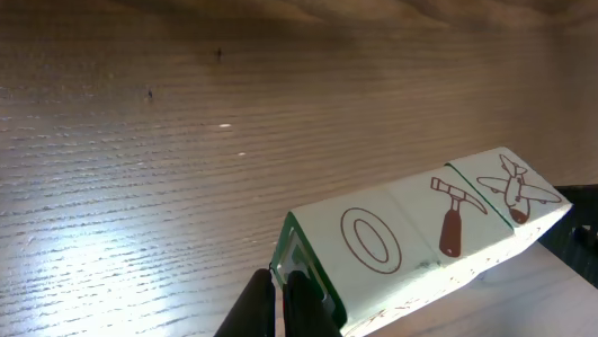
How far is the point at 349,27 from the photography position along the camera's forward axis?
8.17 inches

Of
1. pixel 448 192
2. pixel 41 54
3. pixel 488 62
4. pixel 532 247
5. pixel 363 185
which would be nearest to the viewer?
pixel 448 192

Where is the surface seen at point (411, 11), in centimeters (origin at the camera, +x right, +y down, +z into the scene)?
(7.0, -9.8, 22.8)

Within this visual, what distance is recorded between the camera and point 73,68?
144mm

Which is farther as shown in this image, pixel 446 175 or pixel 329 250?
pixel 446 175

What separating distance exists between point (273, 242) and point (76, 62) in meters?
0.135

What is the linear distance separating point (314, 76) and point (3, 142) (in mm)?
147

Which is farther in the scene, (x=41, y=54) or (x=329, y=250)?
(x=41, y=54)

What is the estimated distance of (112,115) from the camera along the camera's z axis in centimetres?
15.6

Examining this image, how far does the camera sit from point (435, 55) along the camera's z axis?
24.7 cm

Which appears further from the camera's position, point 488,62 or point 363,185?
point 488,62

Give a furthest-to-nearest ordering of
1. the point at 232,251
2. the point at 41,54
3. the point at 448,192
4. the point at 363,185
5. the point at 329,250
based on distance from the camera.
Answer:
the point at 363,185 > the point at 232,251 > the point at 41,54 > the point at 448,192 > the point at 329,250

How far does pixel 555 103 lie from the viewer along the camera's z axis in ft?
1.103

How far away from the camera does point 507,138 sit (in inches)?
12.21

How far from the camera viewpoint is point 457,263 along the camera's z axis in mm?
94

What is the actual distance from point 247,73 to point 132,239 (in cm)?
9.9

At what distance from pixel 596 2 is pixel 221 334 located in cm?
42.6

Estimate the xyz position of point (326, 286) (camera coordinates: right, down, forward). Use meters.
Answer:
(0.006, 0.026, 0.082)

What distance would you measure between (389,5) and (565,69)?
0.216m

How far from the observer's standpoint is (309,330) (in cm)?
6.4

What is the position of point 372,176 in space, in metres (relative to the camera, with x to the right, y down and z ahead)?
(0.047, 0.005, 0.242)

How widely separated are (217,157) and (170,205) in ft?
0.109

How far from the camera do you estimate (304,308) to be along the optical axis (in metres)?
0.072
